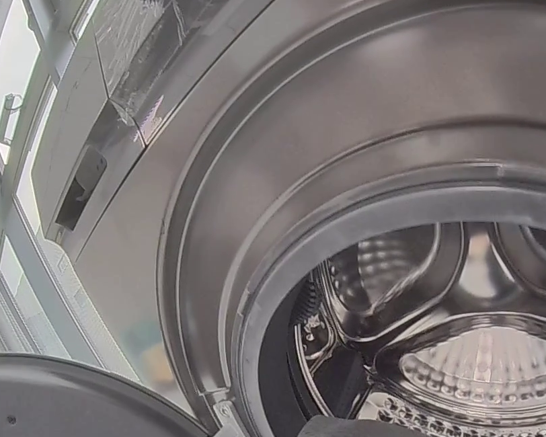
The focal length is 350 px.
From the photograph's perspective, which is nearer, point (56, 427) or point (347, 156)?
point (347, 156)

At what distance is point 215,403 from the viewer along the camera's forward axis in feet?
0.903

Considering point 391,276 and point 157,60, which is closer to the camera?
point 157,60

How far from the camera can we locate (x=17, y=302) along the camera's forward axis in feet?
9.819

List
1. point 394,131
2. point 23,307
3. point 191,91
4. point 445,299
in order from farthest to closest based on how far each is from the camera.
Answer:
point 23,307, point 445,299, point 191,91, point 394,131

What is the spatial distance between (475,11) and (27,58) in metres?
2.267

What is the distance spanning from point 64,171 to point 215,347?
19.1 centimetres

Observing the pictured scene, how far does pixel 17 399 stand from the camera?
21.5 cm

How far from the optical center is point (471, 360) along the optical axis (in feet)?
1.365

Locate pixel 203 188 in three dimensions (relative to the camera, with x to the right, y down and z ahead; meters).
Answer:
(-0.041, -0.018, 0.209)

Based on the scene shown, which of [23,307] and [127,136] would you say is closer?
[127,136]

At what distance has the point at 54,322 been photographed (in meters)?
2.246

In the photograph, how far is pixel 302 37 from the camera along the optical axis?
146mm

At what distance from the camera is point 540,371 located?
14.08 inches

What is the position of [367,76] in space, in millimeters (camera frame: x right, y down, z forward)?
(38, -61, 142)

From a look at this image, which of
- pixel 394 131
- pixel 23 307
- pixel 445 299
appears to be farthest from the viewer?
pixel 23 307

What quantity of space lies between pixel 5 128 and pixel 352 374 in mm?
2583

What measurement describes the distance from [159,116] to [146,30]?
0.161 feet

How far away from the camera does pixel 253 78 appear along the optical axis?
16.6 cm

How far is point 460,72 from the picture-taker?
12.1cm

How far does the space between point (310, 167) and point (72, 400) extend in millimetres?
244

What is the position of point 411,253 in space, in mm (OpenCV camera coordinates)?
(181, 41, 434)

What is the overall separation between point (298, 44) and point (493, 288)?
0.380 metres
